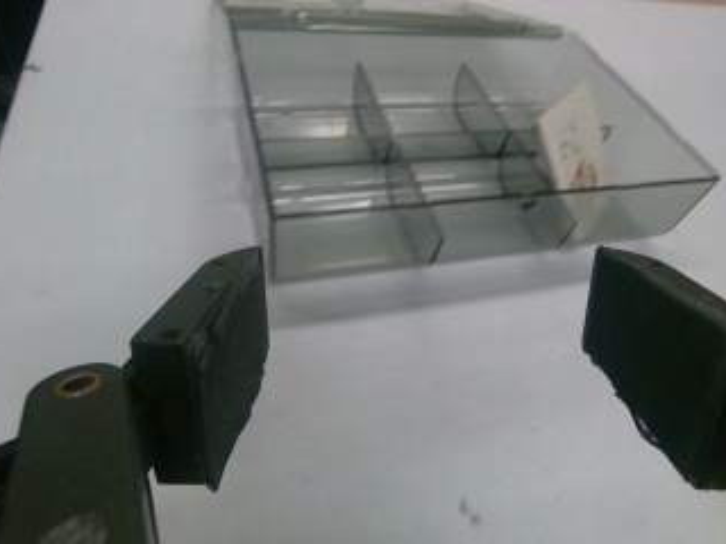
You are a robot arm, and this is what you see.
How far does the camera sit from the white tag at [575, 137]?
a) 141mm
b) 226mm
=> b
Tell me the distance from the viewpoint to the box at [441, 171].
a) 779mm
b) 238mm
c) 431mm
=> b
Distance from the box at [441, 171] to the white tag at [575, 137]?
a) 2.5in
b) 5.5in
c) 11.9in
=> a
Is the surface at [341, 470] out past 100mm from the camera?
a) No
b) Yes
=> b
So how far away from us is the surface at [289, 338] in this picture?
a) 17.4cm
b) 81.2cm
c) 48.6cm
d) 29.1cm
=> a
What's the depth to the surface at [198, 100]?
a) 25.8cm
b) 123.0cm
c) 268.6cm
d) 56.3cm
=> a
